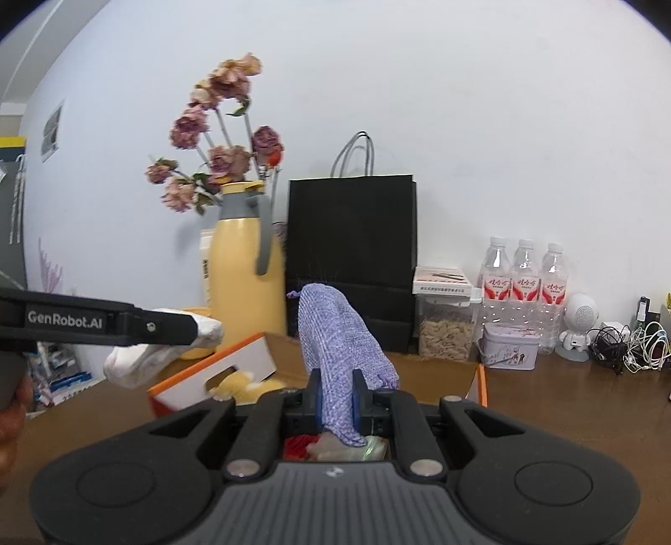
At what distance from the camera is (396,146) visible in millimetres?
597

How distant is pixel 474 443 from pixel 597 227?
701 mm

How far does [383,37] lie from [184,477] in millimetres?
824

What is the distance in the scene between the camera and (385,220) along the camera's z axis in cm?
53.1

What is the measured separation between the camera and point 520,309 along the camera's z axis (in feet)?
1.757

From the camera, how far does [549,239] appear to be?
1.737 feet

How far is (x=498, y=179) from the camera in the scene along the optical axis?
541 mm

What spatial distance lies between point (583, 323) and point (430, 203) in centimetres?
40.9

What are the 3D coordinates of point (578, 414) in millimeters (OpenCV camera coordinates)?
(348, 161, 325)

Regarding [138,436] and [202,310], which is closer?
[138,436]

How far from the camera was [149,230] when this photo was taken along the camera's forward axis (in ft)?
2.930

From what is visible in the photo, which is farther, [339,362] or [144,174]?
[144,174]

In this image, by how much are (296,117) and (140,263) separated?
0.730 metres

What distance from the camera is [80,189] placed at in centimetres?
102.5

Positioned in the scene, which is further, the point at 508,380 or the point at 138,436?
the point at 508,380

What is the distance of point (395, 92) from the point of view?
0.563 metres

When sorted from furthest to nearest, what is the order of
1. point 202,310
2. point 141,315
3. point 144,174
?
point 144,174
point 202,310
point 141,315

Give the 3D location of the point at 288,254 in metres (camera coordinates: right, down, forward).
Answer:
(-0.095, -0.097, 0.618)

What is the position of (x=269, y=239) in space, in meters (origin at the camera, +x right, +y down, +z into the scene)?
(-0.100, -0.095, 0.458)

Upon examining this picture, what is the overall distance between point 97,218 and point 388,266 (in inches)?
48.26

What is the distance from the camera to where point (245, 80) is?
0.379m

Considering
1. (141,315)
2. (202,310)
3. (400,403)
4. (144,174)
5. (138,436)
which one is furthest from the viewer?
(144,174)

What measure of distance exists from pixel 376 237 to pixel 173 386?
40.6 centimetres
